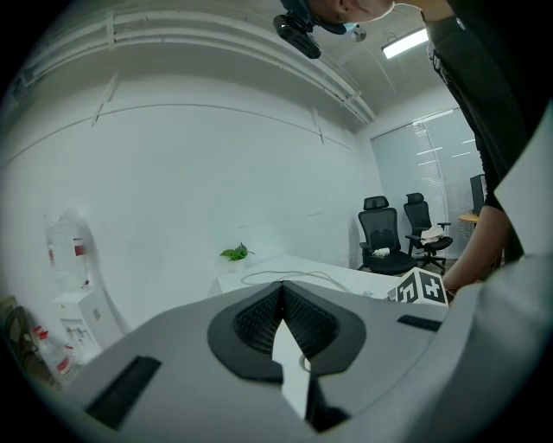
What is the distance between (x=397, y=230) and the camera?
4.728ft

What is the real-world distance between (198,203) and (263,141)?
2.736 ft

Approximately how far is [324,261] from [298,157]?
1241 mm

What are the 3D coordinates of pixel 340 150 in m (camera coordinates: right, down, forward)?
(1.064, -1.196, 1.960)

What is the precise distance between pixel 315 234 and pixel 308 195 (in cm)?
43.0

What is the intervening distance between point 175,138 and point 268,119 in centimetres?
94.0

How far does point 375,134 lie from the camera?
6.833 ft

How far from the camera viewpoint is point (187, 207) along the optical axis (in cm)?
78.3

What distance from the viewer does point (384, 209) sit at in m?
1.523

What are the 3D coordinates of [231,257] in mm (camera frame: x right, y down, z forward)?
(-324, 250, 844)

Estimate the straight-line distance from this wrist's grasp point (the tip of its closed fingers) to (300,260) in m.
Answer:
0.868

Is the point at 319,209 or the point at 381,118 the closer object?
the point at 319,209

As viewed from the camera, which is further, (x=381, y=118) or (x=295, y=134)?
(x=381, y=118)

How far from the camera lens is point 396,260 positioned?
1.212 m

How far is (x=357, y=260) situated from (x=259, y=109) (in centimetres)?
253.6

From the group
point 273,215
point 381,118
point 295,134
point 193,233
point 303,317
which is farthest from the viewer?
point 381,118

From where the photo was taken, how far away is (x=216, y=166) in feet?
2.969

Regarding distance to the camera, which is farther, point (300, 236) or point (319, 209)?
point (319, 209)

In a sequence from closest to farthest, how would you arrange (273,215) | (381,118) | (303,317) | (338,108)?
(303,317) → (273,215) → (381,118) → (338,108)

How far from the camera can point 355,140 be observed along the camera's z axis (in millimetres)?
2457

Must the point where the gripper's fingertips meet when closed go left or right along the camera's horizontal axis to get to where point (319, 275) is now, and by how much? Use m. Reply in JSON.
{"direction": "right", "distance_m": 0.207}

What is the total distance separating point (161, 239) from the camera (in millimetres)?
673

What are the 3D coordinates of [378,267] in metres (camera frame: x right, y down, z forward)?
(1.098, 0.515, 1.183)

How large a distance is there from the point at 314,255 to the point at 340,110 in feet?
10.607

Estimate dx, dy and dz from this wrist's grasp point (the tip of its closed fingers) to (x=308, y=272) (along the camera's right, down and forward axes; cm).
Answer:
(16.1, 23.9, 58.4)

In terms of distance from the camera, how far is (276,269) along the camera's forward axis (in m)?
0.840

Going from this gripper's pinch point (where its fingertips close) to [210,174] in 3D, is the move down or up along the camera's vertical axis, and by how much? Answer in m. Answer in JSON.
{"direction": "up", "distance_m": 0.399}
